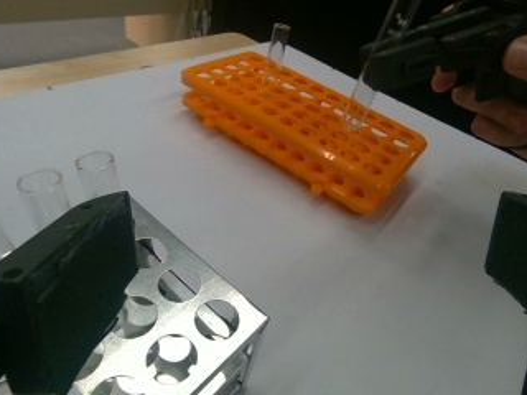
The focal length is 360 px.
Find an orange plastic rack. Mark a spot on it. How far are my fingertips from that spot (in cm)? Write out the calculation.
Where the fingertips would meet: at (305, 203), depth ≈ 11.2 cm
Orange plastic rack: at (282, 117), depth ≈ 33.9 cm
Ahead = object depth − fingertip depth = 33.9 − 11.2 = 22.7 cm
Right of the fingertips ≈ -0.1 cm
Down from the fingertips ≈ -7.8 cm
Straight-line distance = √(ahead² + right² + down²) = √(22.7² + (-0.1)² + (-7.8)²) = 24.0 cm
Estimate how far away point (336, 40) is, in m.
1.214
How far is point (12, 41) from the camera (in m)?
1.811
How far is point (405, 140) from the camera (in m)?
0.358
